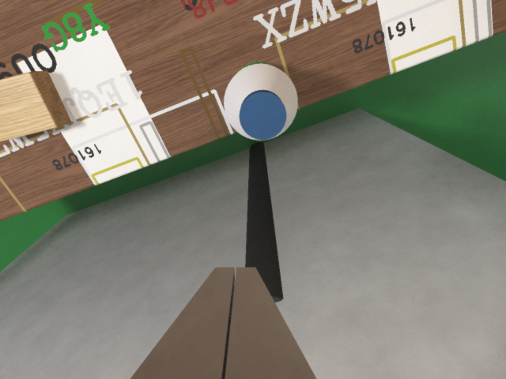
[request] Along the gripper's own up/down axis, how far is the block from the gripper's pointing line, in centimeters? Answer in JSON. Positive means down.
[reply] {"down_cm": -2.8}
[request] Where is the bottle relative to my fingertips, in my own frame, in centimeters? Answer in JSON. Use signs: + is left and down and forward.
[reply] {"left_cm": -1.1, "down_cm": -4.8, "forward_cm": 10.2}
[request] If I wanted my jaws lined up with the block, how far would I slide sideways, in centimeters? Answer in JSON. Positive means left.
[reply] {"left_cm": 23.6}
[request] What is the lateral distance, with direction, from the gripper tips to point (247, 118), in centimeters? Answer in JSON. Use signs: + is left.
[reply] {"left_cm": -0.3}
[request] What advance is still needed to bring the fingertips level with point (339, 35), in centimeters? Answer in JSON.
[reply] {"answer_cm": 27.9}
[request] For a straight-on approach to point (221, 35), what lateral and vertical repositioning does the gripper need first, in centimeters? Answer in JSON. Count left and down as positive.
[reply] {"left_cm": 2.7, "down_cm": -9.8}
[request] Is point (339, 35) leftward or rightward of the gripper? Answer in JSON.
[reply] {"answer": "right"}
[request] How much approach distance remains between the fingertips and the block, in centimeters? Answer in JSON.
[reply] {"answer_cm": 24.8}
